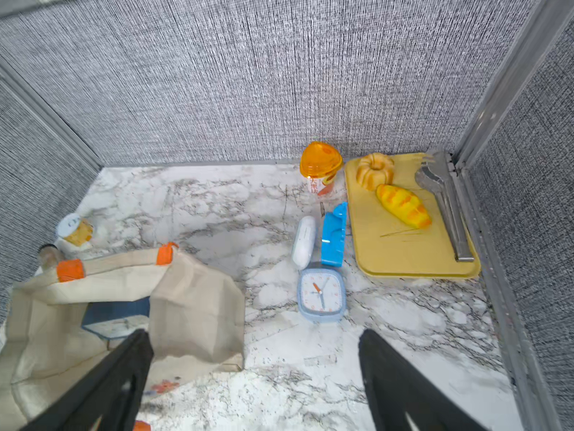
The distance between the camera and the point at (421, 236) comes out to 57.1 cm.
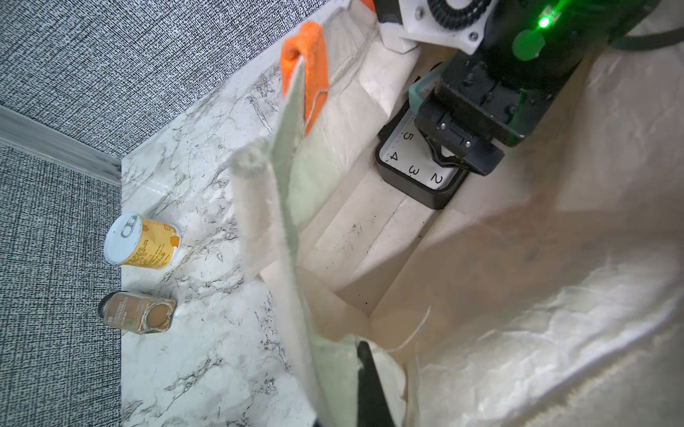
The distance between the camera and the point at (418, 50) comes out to 16.1 cm.
